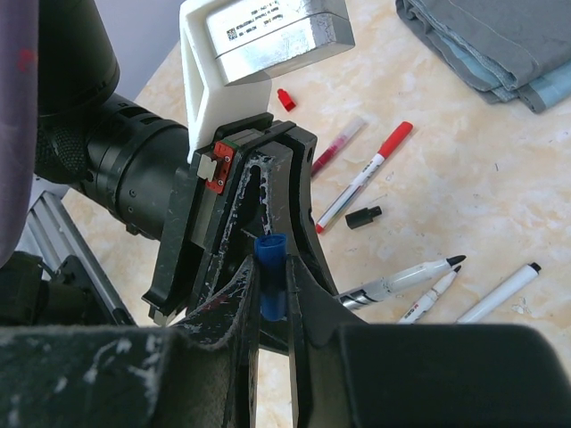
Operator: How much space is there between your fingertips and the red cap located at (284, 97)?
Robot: 333 millimeters
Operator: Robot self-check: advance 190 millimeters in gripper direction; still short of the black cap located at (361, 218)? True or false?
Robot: false
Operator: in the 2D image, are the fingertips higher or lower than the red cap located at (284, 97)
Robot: lower
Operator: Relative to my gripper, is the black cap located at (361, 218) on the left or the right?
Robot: right
